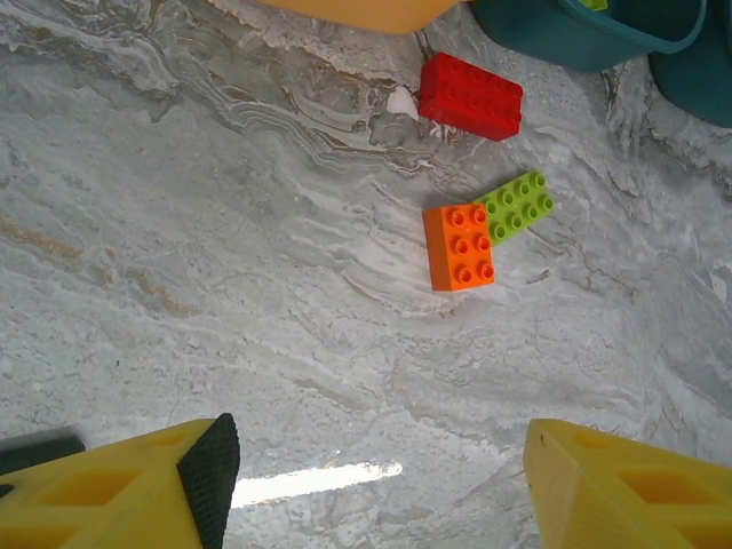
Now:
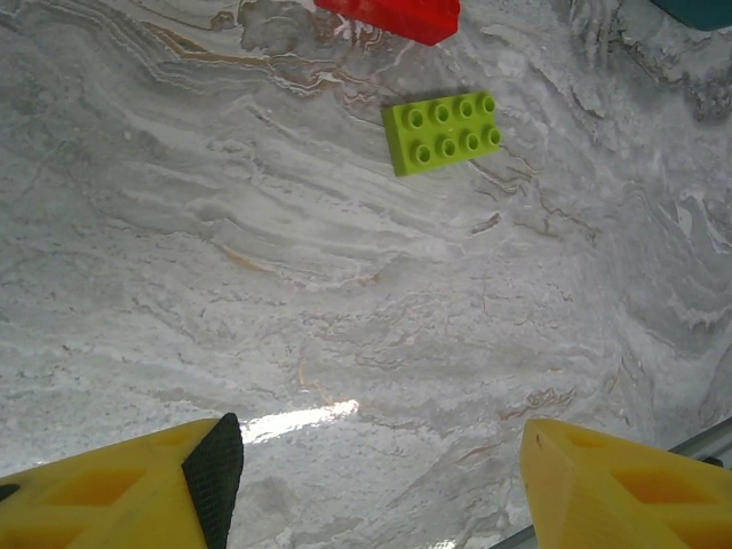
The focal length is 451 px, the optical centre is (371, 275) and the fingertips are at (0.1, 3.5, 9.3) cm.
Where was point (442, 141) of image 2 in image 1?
[512, 216]
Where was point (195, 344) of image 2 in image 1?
[323, 347]
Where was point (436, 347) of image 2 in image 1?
[496, 373]
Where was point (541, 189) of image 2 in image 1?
[584, 252]
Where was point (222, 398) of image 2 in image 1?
[338, 391]
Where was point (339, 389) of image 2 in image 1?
[420, 397]
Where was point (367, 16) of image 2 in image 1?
[453, 122]
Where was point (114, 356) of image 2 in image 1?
[273, 349]
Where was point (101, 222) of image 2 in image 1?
[274, 255]
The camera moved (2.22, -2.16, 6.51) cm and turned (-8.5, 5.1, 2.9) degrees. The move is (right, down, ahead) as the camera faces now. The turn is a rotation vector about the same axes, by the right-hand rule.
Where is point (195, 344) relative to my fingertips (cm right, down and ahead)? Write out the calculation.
Same point in image 1: (323, 347)
Lens distortion: small
Corrected for the turn = (323, 347) rotated by (8.5, -5.1, -2.9) degrees = (285, 283)
Parallax in x = 285 - 195 = 90 px
Pixels from centre = 285 - 371 = -86 px
Depth = (focal length * move right - pixels from centre * move ahead) / parallax = (451 * 2.22 - (-86) * 6.51) / 90 = (1001.22 - (-559.86)) / 90 = 1561.08 / 90 = 17.3 cm
Right of the camera = (x - centre x) * depth / focal length = (195 - 371) * 17.3 / 451 = -6.8 cm
Down from the camera = (y - centre y) * depth / focal length = (344 - 275) * 17.3 / 451 = 2.6 cm
Offset = (right, down, depth) - fingertips = (-6.8, 2.6, 17.3) - (0.1, 3.5, 9.3) = (-6.9, -0.9, 8.0) cm
Is that point where the fingertips would close? no
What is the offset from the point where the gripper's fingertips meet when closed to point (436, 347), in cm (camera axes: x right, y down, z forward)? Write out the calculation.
Same point in image 1: (496, 373)
Lens distortion: small
Corrected for the turn = (496, 373) rotated by (8.5, -5.1, -2.9) degrees = (455, 298)
Parallax in y = 298 - 347 = -49 px
Pixels from centre = 298 - 275 = 23 px
Depth = (focal length * move down - pixels from centre * move ahead) / parallax = (451 * (-2.16) - 23 * 6.51) / (-49) = (-974.16 - 149.73) / (-49) = -1123.89 / (-49) = 22.9 cm
Right of the camera = (x - centre x) * depth / focal length = (436 - 371) * 22.9 / 451 = 3.3 cm
Down from the camera = (y - centre y) * depth / focal length = (347 - 275) * 22.9 / 451 = 3.7 cm
Offset = (right, down, depth) - fingertips = (3.3, 3.7, 22.9) - (0.1, 3.5, 9.3) = (3.2, 0.2, 13.6) cm
Is that point where the fingertips would close? no
